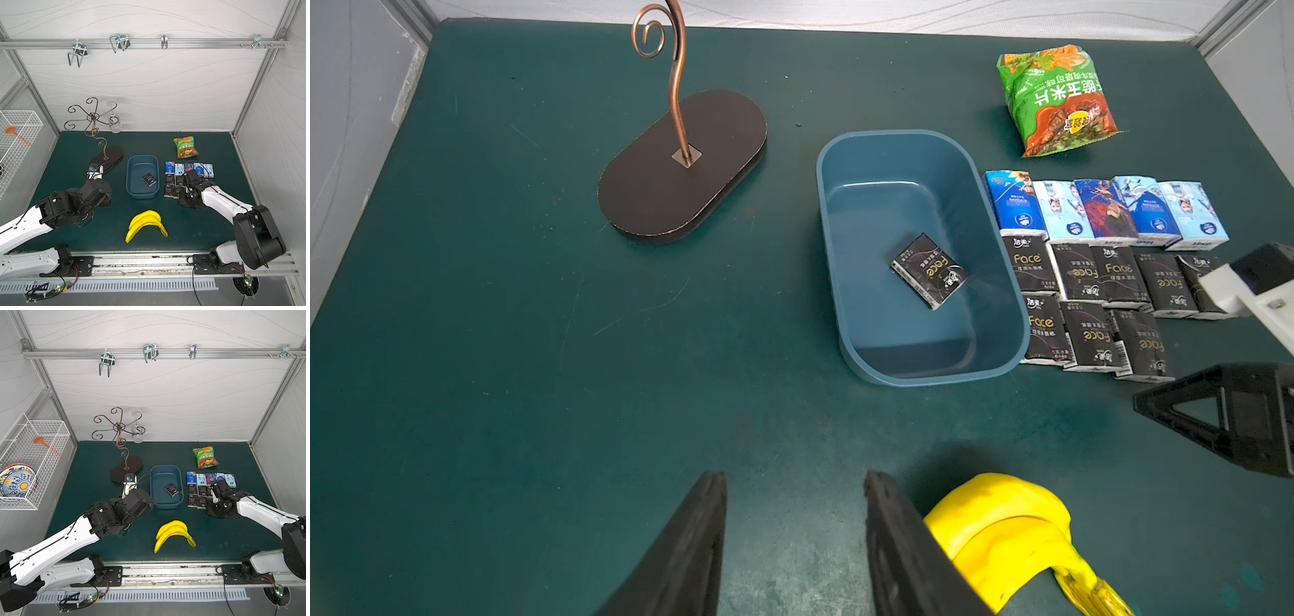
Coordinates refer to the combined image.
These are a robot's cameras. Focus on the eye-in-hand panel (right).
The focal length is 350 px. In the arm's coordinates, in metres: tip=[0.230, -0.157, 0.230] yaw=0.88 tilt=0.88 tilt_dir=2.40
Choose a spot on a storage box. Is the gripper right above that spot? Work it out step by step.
Storage box: pixel (897, 133)
Where the gripper would land: (781, 471)
Gap right in the image: about 0.112 m
Gap up in the image: about 0.293 m
Image right, in the arm's axes = (cos(yaw), sin(yaw)) = (cos(0.88), sin(0.88)) = (0.637, 0.771)
Image up, in the arm's axes = (-sin(yaw), cos(yaw)) = (-0.771, 0.637)
Move = gap right * image right + gap up * image up = 0.112 * (0.637, 0.771) + 0.293 * (-0.771, 0.637) = (-0.155, 0.273) m
Target = tip + move = (0.230, -0.157) + (-0.155, 0.273) = (0.075, 0.116) m
Distance to move = sqrt((-0.155)^2 + 0.273^2) = 0.314 m
Lined up (within 0.02 m)? 0.314 >= 0.02, so no
